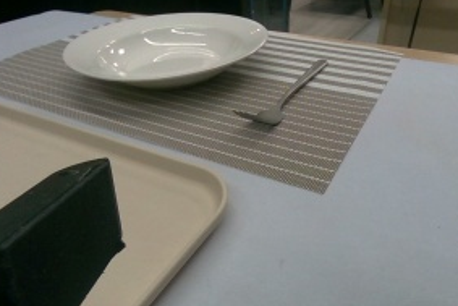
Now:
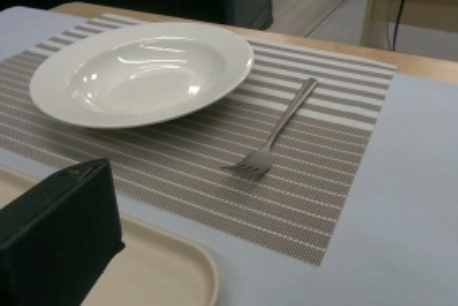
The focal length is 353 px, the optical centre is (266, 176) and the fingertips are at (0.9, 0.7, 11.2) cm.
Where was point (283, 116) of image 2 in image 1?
[293, 86]
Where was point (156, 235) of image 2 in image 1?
[170, 163]
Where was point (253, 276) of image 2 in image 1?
[259, 200]
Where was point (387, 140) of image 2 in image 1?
[393, 105]
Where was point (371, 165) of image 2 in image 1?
[376, 123]
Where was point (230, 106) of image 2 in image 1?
[244, 79]
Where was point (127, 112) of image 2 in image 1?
[148, 76]
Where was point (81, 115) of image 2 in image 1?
[107, 75]
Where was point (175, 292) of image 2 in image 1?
[185, 208]
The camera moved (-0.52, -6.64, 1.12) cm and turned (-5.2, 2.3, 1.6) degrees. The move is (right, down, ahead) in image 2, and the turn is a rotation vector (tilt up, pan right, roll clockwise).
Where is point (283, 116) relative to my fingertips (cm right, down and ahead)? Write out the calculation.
Match in image 1: (293, 86)
Lens distortion: small
Corrected for the turn = (293, 86) rotated by (5.2, -2.3, -1.6) degrees = (276, 51)
Parallax in y = 51 - 116 = -65 px
Pixels from centre = 51 - 176 = -125 px
Depth = (focal length × move down - pixels from centre × move ahead) / parallax = (353 × (-6.64) - (-125) × 1.12) / (-65) = (-2343.92 - (-140)) / (-65) = -2203.92 / (-65) = 33.9 cm
Right of the camera = (x - centre x) × depth / focal length = (283 - 266) × 33.9 / 353 = 1.6 cm
Down from the camera = (y - centre y) × depth / focal length = (116 - 176) × 33.9 / 353 = -5.8 cm
From the fingertips = (right, down, depth) - fingertips = (1.6, -5.8, 33.9) - (0.9, 0.7, 11.2) = (0.7, -6.5, 22.7) cm
Would closing now pinch that exact spot? no
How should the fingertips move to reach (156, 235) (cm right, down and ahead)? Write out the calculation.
Match in image 1: (170, 163)
Lens distortion: small
Corrected for the turn = (170, 163) rotated by (5.2, -2.3, -1.6) degrees = (153, 133)
Parallax in y = 133 - 235 = -102 px
Pixels from centre = 133 - 176 = -43 px
Depth = (focal length × move down - pixels from centre × move ahead) / parallax = (353 × (-6.64) - (-43) × 1.12) / (-102) = (-2343.92 - (-48.16)) / (-102) = -2295.76 / (-102) = 22.5 cm
Right of the camera = (x - centre x) × depth / focal length = (156 - 266) × 22.5 / 353 = -7.0 cm
Down from the camera = (y - centre y) × depth / focal length = (235 - 176) × 22.5 / 353 = 3.8 cm
From the fingertips = (right, down, depth) - fingertips = (-7.0, 3.8, 22.5) - (0.9, 0.7, 11.2) = (-7.9, 3.1, 11.3) cm
Would closing now pinch that exact spot? no
